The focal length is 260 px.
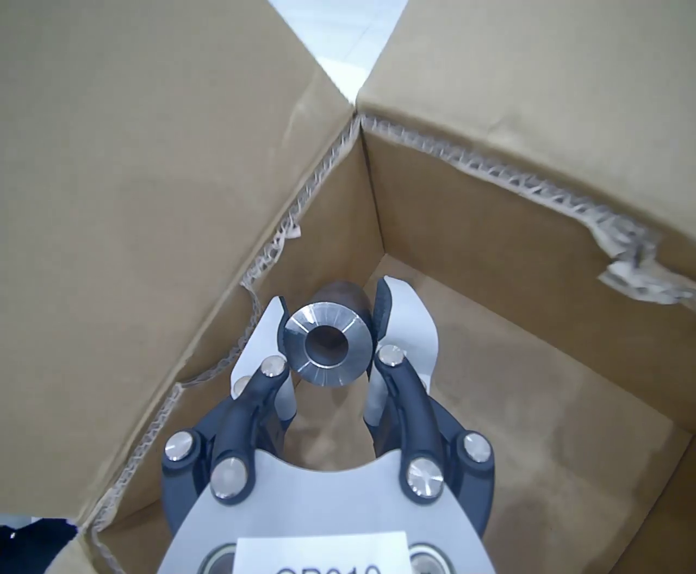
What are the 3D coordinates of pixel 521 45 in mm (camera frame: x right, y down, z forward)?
(69, -90, 91)

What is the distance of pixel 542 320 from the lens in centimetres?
18.1

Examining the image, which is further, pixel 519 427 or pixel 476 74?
pixel 519 427

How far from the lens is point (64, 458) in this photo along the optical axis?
0.104 meters

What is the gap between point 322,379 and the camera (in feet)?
0.346

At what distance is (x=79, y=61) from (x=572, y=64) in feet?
0.548

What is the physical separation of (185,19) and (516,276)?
0.196 meters

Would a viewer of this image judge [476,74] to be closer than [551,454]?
Yes

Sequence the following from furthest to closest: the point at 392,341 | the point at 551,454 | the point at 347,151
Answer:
the point at 551,454 → the point at 347,151 → the point at 392,341

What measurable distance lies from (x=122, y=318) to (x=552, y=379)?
11.14 inches

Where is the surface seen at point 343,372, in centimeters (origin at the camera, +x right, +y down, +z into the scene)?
(0.1, 3.7, 10.5)

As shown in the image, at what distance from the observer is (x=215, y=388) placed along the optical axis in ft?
0.474

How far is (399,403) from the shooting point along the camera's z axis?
0.072 meters

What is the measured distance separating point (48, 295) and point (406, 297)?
132mm

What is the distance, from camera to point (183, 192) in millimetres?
103

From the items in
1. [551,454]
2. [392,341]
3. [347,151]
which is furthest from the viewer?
[551,454]

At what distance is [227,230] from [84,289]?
0.056m

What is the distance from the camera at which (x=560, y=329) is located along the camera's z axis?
0.571 ft

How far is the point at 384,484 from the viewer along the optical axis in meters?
0.055

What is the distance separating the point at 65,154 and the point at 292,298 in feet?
0.378

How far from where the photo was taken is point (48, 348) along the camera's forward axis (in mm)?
91

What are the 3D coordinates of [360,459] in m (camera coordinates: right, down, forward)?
(0.018, 0.156, 0.226)
